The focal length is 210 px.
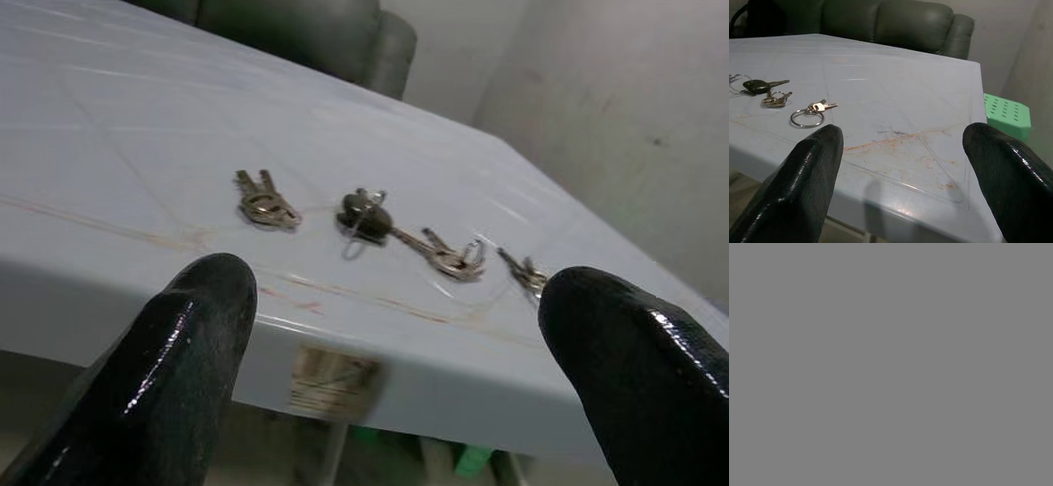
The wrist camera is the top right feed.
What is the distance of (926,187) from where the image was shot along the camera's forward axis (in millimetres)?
191

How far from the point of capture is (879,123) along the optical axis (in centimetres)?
28.6

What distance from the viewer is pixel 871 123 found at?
0.929 feet

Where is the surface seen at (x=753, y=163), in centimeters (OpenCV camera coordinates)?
(-13.6, 4.4, 20.2)

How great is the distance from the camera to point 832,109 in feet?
1.00

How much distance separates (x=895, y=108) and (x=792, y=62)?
12.28 inches

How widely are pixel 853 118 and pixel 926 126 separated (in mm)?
107

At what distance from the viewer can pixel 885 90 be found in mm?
408

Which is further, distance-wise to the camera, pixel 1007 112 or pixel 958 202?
pixel 1007 112

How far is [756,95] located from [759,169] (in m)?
0.17

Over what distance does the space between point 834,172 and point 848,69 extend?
0.44m

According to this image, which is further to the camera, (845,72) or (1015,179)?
(845,72)

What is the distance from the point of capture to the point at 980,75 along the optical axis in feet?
2.10

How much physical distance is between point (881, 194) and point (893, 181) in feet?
0.06

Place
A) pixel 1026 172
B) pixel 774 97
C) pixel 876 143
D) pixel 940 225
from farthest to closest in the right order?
pixel 774 97 > pixel 876 143 > pixel 940 225 > pixel 1026 172

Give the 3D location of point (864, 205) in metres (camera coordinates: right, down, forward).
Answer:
(-0.022, 0.072, 0.170)

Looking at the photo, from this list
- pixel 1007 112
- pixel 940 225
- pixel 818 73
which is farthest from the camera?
pixel 1007 112

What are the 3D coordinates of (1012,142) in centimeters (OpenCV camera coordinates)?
(4.4, 0.8, 7.3)

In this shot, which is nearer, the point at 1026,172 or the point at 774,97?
the point at 1026,172

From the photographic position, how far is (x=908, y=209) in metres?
0.17

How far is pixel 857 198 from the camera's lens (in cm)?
17.2

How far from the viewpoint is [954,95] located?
1.433ft

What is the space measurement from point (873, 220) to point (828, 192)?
0.11 m
